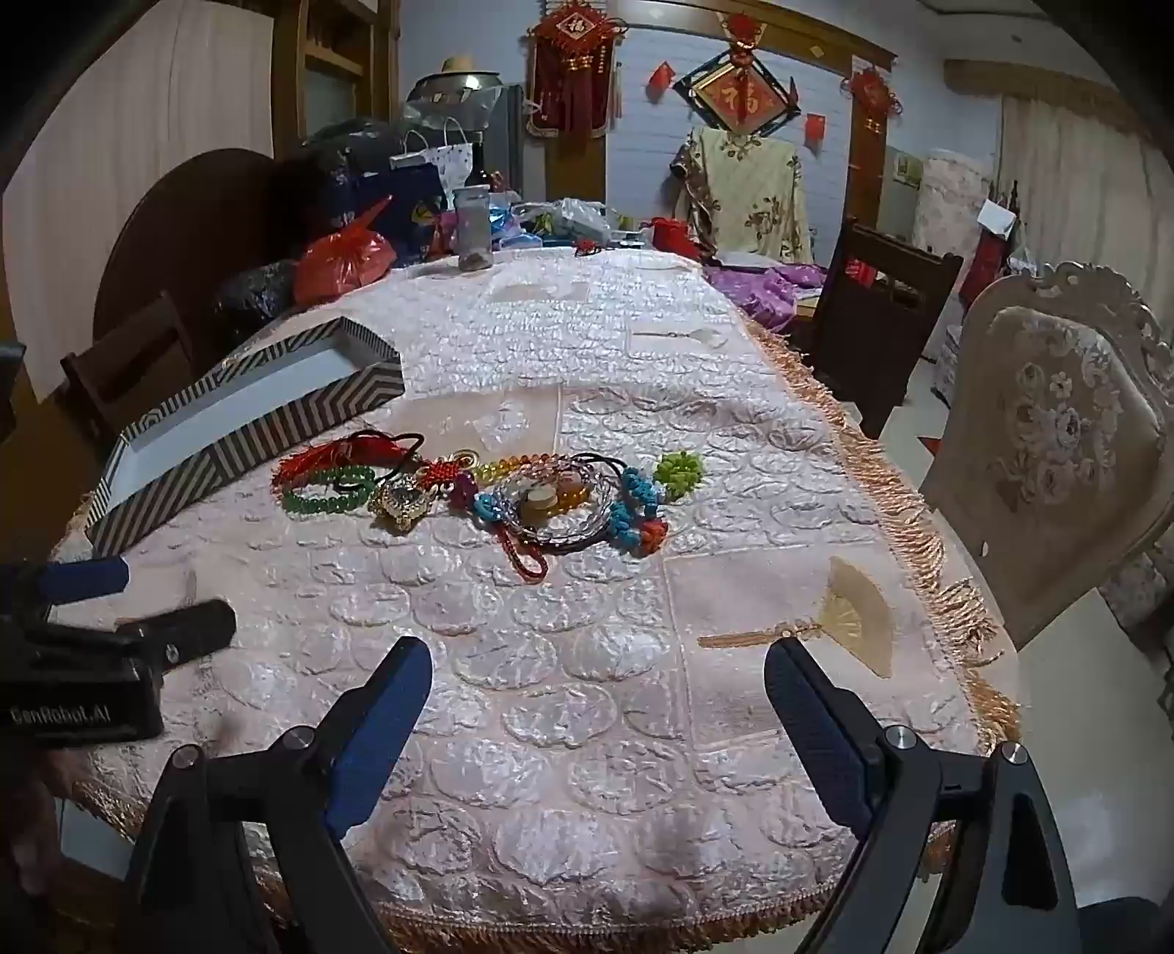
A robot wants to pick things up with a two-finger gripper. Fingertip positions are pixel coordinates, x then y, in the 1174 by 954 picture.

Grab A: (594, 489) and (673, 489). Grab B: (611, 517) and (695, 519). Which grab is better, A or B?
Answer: A

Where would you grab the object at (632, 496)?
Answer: [[585, 503], [660, 485]]

